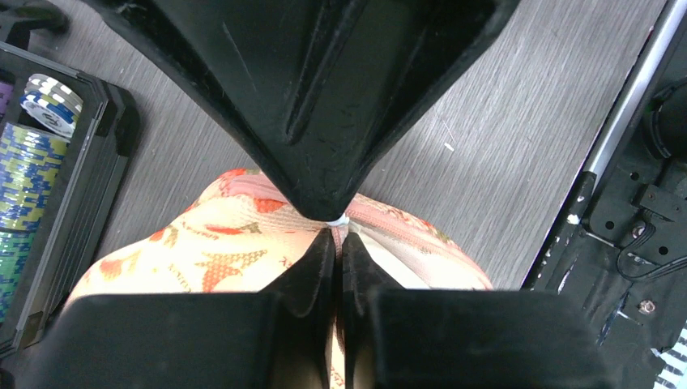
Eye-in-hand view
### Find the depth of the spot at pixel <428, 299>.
About 34 mm

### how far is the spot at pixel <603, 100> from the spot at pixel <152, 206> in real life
About 369 mm

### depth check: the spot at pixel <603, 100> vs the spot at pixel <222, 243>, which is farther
The spot at pixel <603, 100>

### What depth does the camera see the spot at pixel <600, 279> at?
About 259 mm

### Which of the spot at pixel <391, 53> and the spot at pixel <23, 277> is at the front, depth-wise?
The spot at pixel <391, 53>

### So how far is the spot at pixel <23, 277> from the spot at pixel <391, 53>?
About 299 mm

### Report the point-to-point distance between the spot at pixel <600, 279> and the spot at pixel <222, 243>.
About 272 mm

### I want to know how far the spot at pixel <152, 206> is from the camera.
About 290 mm

